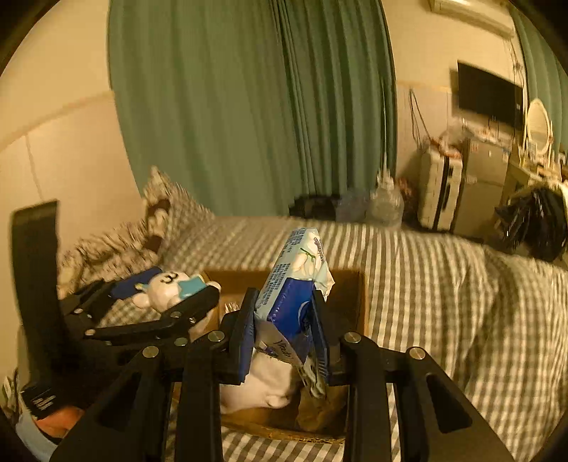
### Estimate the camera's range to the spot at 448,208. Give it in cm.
I'd estimate 128.4 cm.

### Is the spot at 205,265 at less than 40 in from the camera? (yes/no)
Yes.

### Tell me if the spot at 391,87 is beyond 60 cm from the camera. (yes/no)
Yes.

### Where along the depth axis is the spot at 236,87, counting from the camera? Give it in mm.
About 1045 mm.

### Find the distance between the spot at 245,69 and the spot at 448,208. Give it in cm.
Estimated: 170.2 cm.

